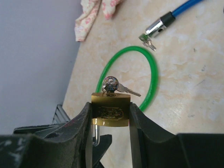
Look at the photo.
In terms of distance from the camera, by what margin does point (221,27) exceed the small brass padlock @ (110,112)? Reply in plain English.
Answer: Point (221,27) sits 11.7 cm further back.
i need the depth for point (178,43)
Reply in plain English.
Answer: The camera is 28.6 cm from point (178,43).
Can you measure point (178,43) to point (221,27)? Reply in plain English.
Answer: 7.3 cm
